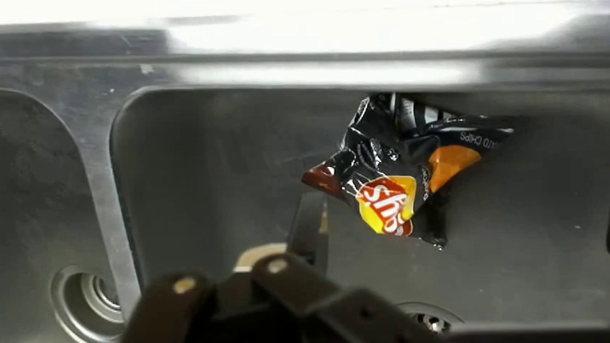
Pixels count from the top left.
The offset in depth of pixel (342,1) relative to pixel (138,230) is -129 millimetres.
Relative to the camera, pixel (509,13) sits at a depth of 231 millimetres.
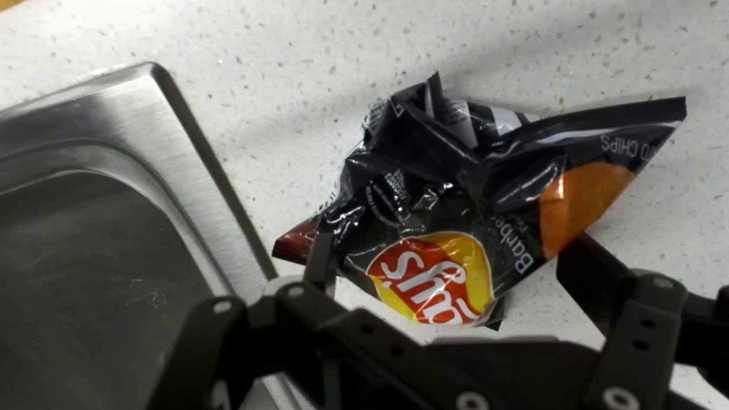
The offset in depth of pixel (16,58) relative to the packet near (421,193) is 60 millimetres.
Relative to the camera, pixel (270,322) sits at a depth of 111 millimetres.
